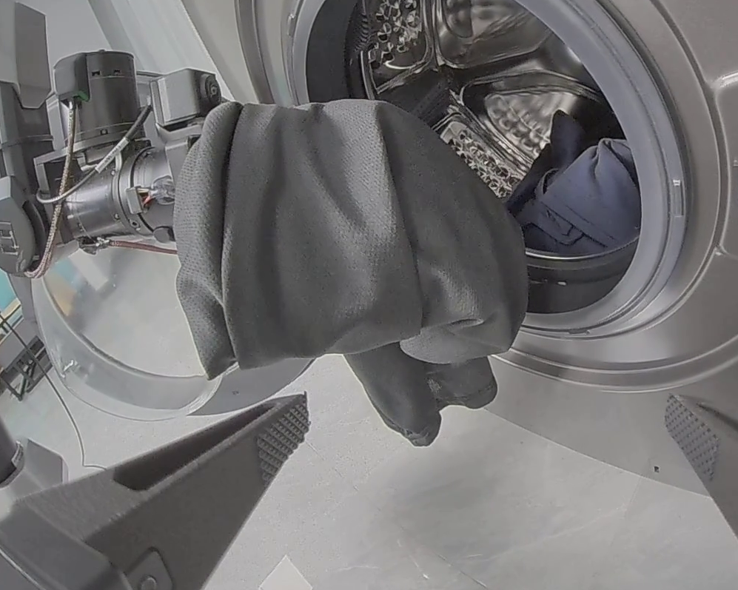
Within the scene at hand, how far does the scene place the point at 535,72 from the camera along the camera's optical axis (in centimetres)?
41.3

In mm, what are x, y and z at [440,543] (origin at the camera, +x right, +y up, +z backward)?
(82, -366, -525)

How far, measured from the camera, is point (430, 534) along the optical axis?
54.3 centimetres

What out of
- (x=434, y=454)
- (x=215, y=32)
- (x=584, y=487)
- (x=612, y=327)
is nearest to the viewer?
(x=612, y=327)

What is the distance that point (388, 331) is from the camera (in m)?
0.18

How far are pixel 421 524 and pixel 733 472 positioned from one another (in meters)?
0.59

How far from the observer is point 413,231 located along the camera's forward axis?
17.5 centimetres

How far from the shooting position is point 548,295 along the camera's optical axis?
1.030 ft

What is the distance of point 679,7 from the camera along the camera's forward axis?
7.9 cm

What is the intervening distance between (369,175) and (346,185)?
0.44 inches

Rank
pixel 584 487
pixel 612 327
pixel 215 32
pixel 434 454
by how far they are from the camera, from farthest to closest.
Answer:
pixel 434 454 → pixel 584 487 → pixel 215 32 → pixel 612 327

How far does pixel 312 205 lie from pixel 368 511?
0.60 metres

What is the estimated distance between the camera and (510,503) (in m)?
0.51

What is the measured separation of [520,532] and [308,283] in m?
0.50

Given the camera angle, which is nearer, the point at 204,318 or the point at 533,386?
the point at 204,318

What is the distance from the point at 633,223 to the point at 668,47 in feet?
0.84

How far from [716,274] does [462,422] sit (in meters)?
0.55

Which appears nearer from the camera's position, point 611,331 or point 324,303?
point 324,303

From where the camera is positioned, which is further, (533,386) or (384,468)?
(384,468)

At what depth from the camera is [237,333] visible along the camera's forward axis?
159 mm

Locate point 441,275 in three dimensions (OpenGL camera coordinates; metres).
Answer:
(0.033, 0.009, -0.178)

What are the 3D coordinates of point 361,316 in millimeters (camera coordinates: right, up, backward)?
(-3, -9, -169)

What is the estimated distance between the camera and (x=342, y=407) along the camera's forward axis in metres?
0.82
